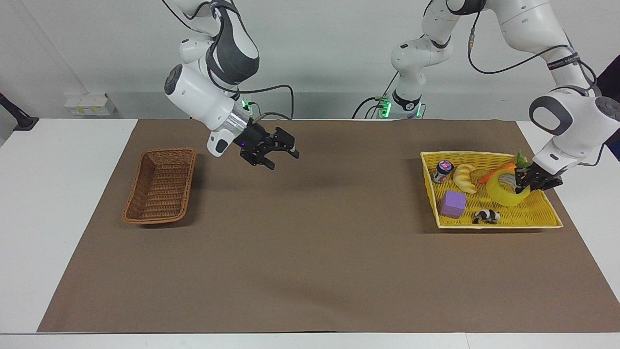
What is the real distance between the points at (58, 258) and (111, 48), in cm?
125.1
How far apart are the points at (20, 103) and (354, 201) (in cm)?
228.1
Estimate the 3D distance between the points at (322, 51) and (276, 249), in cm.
122.1
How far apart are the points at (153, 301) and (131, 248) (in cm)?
18.8
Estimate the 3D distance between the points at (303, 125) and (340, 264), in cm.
59.6
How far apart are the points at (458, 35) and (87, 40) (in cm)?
200.2
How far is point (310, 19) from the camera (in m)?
1.53
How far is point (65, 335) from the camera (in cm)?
76.7
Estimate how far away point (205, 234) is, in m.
0.94
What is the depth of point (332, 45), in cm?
165.9
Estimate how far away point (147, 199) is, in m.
0.99
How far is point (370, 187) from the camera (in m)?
1.05
